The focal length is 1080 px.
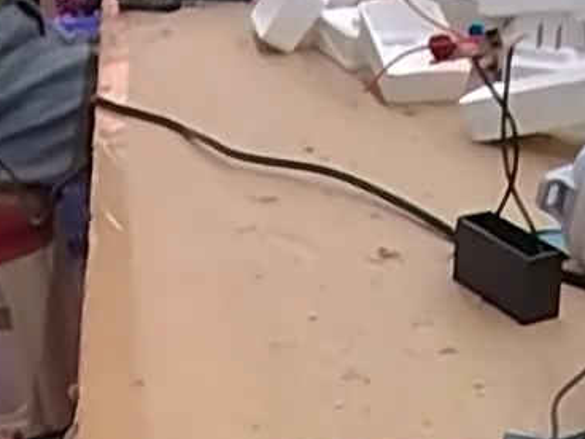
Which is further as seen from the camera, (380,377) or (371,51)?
(371,51)

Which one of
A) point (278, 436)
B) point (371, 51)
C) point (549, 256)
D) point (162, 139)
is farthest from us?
point (371, 51)

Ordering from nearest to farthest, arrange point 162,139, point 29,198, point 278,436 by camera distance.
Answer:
point 278,436, point 162,139, point 29,198

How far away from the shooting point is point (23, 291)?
5.047 ft

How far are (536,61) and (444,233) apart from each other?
24.4cm

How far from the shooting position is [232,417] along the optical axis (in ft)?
1.18

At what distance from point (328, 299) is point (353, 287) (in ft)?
0.06

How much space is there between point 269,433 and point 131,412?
52mm

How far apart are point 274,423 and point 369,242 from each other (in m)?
0.16

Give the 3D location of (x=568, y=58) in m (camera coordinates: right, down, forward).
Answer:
(0.170, -0.100, 0.660)

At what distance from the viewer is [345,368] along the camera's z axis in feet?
1.25

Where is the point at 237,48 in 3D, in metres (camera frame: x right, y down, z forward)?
(-0.042, -0.130, 0.827)

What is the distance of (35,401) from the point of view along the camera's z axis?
152.8cm

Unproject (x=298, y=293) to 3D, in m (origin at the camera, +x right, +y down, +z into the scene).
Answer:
(0.002, 0.030, 0.444)

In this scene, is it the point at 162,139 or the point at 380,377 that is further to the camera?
the point at 162,139

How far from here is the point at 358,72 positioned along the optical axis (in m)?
0.73

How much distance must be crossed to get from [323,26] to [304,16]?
0.071 ft

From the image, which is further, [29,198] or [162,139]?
[29,198]

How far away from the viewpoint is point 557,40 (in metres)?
0.66

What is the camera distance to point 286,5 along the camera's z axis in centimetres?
81.7

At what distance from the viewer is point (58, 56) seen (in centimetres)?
144.5

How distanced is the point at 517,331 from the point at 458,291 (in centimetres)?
3.7

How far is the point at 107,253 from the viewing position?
486 mm
